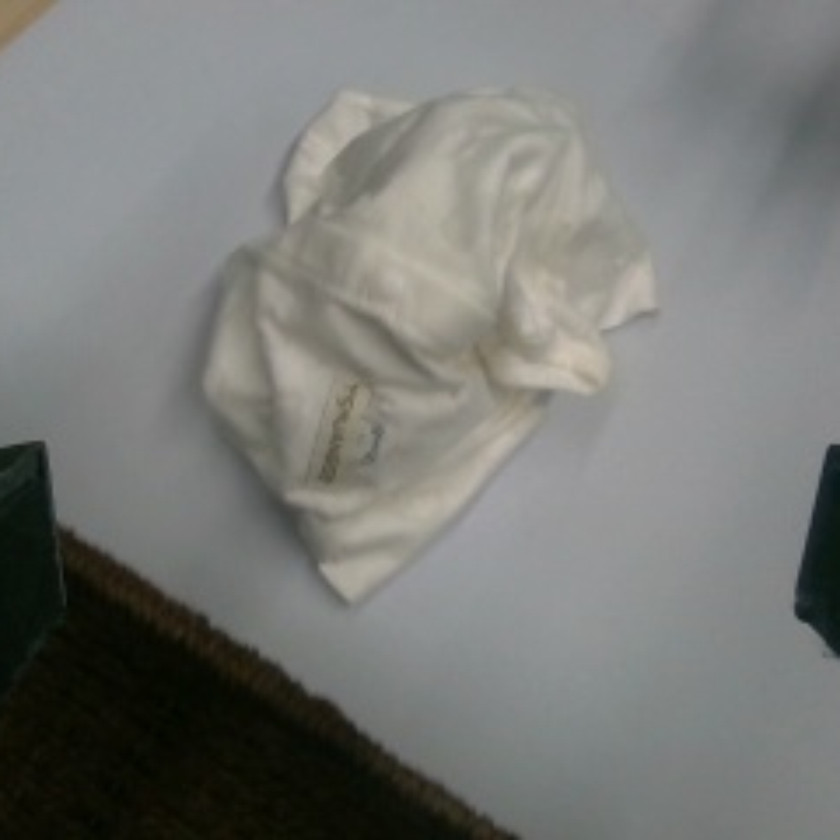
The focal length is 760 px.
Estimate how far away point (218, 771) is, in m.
0.251
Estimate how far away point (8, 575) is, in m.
0.076
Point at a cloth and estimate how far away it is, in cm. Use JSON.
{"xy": [425, 316], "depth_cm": 24.8}
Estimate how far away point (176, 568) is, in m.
0.291
